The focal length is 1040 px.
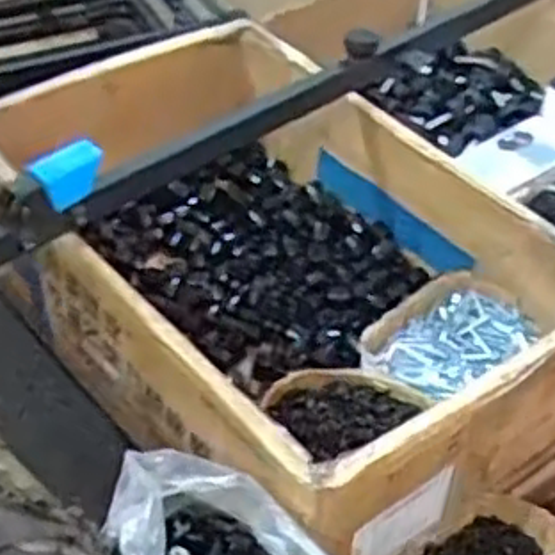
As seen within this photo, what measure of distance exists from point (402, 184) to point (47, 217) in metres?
0.368

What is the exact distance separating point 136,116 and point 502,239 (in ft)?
1.293

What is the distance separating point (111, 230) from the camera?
1.060m

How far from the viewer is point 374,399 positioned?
0.863 metres

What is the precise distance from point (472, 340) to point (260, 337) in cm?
20.4

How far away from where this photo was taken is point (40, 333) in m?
1.003

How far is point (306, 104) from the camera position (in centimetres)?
100.7

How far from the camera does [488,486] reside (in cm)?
83.1

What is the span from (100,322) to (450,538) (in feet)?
1.094

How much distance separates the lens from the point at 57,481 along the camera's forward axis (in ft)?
3.052

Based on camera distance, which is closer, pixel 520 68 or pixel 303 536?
pixel 303 536

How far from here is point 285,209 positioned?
1110mm

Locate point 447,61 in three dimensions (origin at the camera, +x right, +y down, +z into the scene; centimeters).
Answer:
(21.7, -27.4, 135.3)

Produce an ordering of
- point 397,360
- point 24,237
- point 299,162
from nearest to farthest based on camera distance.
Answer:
point 24,237
point 397,360
point 299,162

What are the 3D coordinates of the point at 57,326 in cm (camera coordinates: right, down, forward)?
(-19.5, 4.4, 91.8)

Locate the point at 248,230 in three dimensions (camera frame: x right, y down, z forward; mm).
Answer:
(-31, -49, 1097)

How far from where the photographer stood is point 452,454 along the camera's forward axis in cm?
77.1

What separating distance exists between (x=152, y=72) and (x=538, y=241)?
0.437m

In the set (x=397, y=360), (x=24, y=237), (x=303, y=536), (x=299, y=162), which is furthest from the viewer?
(x=299, y=162)

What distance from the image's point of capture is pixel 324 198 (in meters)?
1.108

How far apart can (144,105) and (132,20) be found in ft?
4.458

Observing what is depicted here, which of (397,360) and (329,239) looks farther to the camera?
(329,239)

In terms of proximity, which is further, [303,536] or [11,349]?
[11,349]
